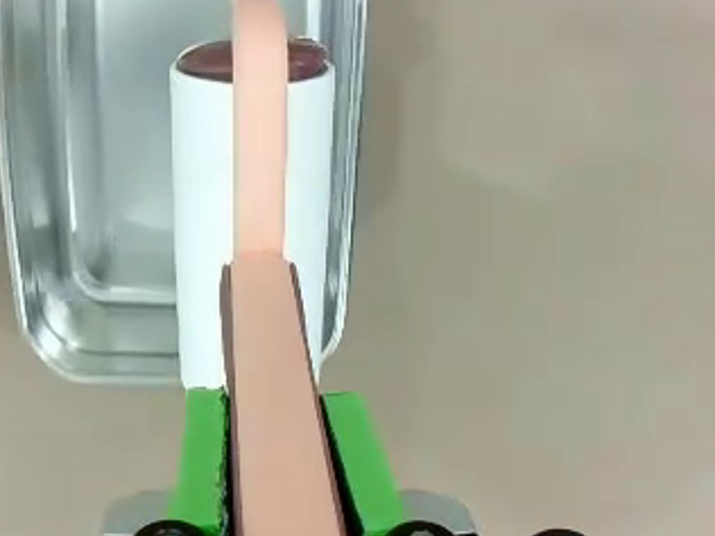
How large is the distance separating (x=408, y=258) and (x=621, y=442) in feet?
0.556

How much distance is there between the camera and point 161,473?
1.322 feet

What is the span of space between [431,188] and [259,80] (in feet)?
0.598

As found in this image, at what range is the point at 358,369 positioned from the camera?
0.391 meters

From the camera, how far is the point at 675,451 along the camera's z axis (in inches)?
17.33

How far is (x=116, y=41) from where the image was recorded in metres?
0.312

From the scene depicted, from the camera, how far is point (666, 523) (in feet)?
1.528

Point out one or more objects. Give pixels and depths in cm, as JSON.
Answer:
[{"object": "roller handle", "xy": [261, 161], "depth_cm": 18.7}, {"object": "pan", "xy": [80, 139], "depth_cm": 32.5}]

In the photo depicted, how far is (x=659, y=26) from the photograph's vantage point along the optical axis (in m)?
0.335

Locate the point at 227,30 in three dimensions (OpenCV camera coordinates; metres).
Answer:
(-0.051, -0.095, 0.316)

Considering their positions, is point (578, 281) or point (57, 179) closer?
point (57, 179)

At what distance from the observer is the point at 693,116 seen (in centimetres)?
35.5

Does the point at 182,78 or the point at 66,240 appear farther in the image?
the point at 66,240

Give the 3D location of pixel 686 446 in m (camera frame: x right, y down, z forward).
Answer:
(0.189, 0.102, 0.439)

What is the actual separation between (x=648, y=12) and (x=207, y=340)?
0.786 ft

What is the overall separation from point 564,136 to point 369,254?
0.101 meters

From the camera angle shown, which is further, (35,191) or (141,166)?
(141,166)

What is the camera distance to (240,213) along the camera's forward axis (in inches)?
7.50
